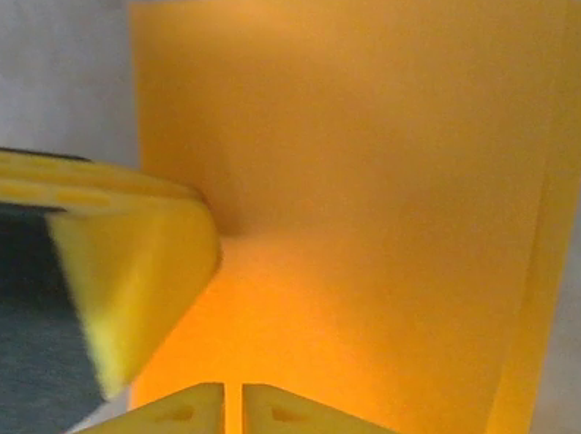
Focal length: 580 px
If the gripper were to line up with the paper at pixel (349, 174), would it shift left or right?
right

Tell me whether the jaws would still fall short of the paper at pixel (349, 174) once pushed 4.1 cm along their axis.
no

